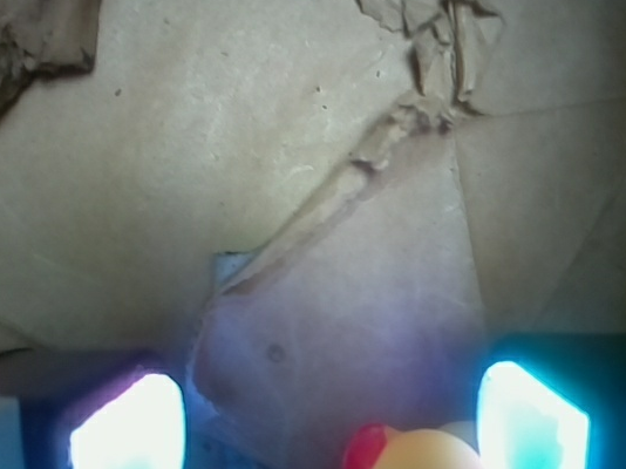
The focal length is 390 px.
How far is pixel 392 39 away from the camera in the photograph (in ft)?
0.41

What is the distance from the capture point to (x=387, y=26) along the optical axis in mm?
123

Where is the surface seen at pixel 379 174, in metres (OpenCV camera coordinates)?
(0.021, -0.019, 0.120)

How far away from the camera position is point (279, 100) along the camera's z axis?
121mm

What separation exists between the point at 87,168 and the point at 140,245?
0.03 meters

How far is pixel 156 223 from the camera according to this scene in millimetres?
116

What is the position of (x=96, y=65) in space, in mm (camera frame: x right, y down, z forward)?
(-64, -50, 111)

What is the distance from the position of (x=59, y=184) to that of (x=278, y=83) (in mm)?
73

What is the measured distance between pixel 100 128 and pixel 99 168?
0.01 m

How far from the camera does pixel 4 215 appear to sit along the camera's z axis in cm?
10.8

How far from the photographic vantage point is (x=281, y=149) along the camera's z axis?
121mm

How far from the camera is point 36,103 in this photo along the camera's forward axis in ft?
0.35

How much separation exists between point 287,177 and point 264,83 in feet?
0.10

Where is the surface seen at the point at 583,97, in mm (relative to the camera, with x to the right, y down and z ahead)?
(96, -49, 131)

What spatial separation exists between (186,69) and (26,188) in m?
0.06

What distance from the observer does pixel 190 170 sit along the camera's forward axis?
0.387ft

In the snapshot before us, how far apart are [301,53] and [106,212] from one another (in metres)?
0.08

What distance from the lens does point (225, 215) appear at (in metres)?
0.12
